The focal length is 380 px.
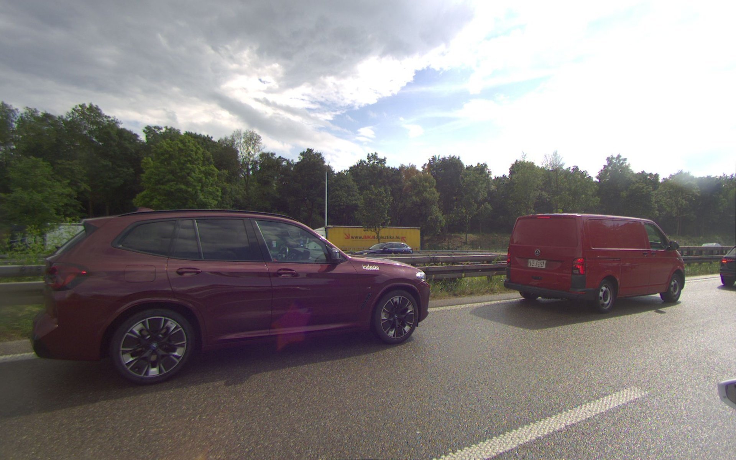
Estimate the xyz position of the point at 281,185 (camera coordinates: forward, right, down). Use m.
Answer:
(66.72, -15.88, -8.06)

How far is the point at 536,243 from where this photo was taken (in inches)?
304

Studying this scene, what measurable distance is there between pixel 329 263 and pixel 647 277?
7.57 metres

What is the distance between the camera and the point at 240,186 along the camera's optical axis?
72.3 meters

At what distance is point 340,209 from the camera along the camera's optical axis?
64330mm

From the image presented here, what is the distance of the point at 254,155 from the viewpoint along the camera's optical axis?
2329 inches

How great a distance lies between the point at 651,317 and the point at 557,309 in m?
1.59

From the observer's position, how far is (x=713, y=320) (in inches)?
272

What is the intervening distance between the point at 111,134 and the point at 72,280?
208ft

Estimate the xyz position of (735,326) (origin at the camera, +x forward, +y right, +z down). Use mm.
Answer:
(6450, 6223, 1537)

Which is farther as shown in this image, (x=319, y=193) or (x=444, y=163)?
(x=444, y=163)

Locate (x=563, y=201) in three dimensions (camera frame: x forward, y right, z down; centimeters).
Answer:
(7494, 3830, -602)

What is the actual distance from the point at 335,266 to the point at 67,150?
76.3 metres

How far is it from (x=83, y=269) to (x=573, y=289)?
291 inches

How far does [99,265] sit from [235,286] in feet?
3.93

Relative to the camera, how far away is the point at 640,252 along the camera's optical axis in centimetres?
822

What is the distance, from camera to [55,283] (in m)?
3.30

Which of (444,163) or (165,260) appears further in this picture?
(444,163)

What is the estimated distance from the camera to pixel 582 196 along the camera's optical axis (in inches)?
2867

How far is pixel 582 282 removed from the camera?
7.11 meters

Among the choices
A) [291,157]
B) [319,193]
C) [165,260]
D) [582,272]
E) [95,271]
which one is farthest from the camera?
[291,157]

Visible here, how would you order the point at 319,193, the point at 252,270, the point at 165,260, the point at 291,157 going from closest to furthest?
the point at 165,260
the point at 252,270
the point at 319,193
the point at 291,157

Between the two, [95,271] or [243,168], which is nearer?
[95,271]
